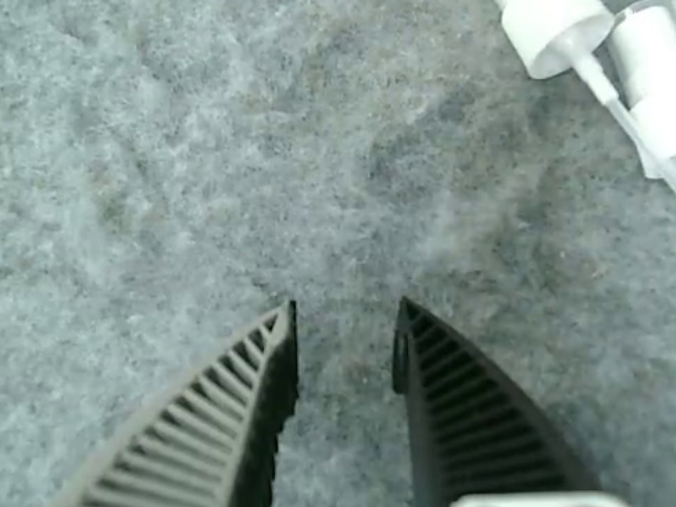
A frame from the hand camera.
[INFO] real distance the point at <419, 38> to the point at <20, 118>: 10 cm.
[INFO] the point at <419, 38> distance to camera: 16 cm.
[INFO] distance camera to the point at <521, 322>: 14 cm.
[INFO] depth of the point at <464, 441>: 10 cm.
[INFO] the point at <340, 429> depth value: 14 cm.
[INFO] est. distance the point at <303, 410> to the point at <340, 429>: 1 cm.
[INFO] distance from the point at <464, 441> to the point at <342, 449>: 5 cm.
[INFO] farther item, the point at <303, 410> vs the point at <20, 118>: The point at <20, 118>.
